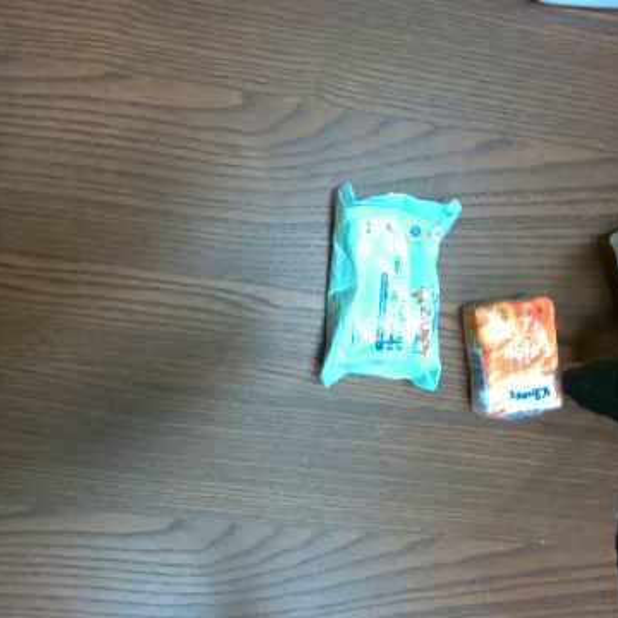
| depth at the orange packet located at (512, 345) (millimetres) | 357 |
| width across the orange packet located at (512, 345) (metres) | 0.055 |
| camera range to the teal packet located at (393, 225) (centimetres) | 35.3 |
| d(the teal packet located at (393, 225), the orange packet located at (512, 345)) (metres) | 0.109 |
